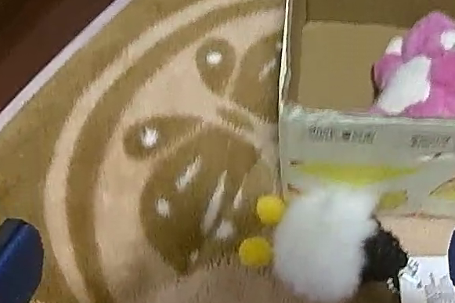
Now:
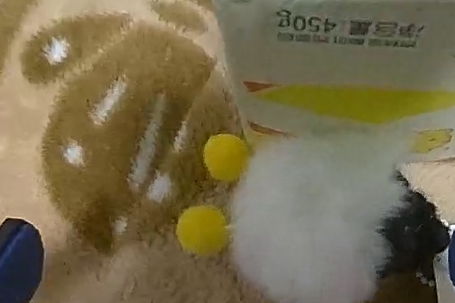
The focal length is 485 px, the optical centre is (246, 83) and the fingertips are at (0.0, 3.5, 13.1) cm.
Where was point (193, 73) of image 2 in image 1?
[246, 158]
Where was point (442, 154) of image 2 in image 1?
[405, 210]
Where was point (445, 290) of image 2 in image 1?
[406, 291]
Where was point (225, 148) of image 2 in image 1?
[270, 204]
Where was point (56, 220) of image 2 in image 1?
[149, 250]
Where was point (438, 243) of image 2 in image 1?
[400, 263]
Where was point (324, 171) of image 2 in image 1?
[330, 217]
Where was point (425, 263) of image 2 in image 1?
[393, 274]
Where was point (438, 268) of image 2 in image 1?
[401, 278]
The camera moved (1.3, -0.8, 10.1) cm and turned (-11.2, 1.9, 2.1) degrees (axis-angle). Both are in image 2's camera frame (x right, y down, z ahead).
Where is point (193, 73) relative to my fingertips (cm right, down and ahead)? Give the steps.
Same point in image 1: (246, 158)
Lens distortion: small
Corrected for the turn = (246, 158) rotated by (11.2, -1.9, -2.1) degrees = (231, 63)
Disparity in x = 231 - 193 = 38 px
Pixels from centre = 231 - 246 = -15 px
Depth = (focal length × move right - pixels from centre × move ahead) / disparity = (485 × 1.3 - (-15) × 10.1) / 38 = (630.5 - (-151.5)) / 38 = 782 / 38 = 20.6 cm
Right of the camera = (x - centre x) × depth / focal length = (193 - 246) × 20.6 / 485 = -2.3 cm
Down from the camera = (y - centre y) × depth / focal length = (73 - 83) × 20.6 / 485 = -0.4 cm
Offset = (right, down, depth) - fingertips = (-2.3, -0.4, 20.6) - (0.0, 3.5, 13.1) = (-2.3, -3.9, 7.5) cm
Would closing now pinch that exact spot? no
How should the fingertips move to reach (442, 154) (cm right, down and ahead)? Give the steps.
Same point in image 1: (405, 210)
Lens distortion: too large to triangulate
Estimated depth ≈ 15.3 cm
Right of the camera ≈ 6.6 cm
Down from the camera ≈ 2.4 cm
Offset = (right, down, depth) - fingertips = (6.6, 2.4, 15.3) - (0.0, 3.5, 13.1) = (6.6, -1.1, 2.2) cm
Would closing now pinch that exact spot? no
